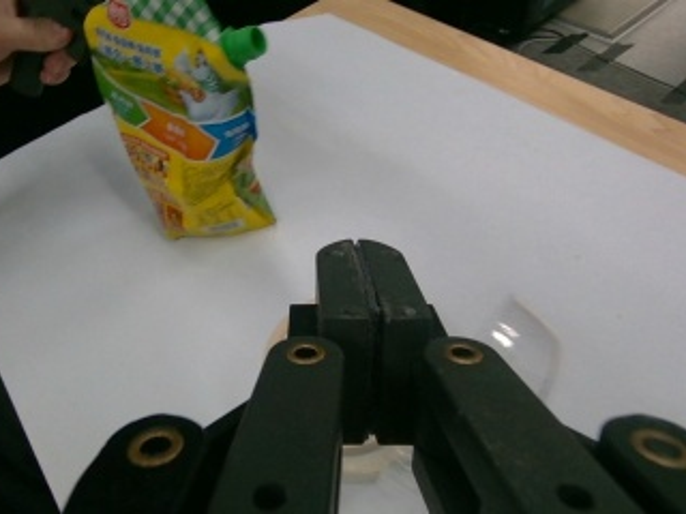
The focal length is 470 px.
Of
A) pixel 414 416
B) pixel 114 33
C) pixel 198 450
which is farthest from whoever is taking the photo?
pixel 114 33

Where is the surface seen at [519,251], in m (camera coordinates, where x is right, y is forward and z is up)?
(0.133, 0.360, 0.004)

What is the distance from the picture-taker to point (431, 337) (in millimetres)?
83

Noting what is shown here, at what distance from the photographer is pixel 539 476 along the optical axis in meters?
0.051

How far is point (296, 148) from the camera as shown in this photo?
0.453m

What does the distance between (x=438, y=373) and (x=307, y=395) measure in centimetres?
2.0

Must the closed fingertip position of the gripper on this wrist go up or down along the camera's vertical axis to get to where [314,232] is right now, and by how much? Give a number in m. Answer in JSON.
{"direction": "up", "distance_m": 0.029}

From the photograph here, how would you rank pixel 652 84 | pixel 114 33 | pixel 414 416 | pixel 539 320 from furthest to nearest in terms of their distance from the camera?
pixel 652 84, pixel 539 320, pixel 114 33, pixel 414 416

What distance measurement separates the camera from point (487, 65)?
519 mm

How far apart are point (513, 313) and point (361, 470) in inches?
5.83

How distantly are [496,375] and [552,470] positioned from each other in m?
0.018

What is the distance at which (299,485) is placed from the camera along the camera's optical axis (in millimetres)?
49

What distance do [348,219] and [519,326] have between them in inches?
6.21

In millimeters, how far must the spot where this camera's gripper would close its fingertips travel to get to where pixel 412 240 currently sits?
269

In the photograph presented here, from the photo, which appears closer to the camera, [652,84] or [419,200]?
[419,200]

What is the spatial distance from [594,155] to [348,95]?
0.242m

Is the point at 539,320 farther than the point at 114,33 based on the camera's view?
Yes

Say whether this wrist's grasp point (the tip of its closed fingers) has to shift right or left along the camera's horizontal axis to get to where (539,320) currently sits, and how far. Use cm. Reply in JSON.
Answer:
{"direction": "right", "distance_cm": 13.1}

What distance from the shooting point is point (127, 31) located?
26.3 centimetres

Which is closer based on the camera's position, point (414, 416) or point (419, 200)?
point (414, 416)

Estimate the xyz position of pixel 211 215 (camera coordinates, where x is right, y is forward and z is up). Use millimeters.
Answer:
(-102, 355, 32)

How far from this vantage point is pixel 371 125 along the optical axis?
46.2cm

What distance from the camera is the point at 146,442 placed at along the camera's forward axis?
0.056 meters

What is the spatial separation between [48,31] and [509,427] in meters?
0.403

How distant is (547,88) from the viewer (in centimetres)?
48.2

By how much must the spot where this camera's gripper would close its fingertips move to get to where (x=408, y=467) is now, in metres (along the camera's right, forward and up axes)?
(0.036, 0.166, -0.117)

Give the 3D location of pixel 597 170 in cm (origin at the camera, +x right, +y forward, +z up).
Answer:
(21.2, 39.9, 7.3)
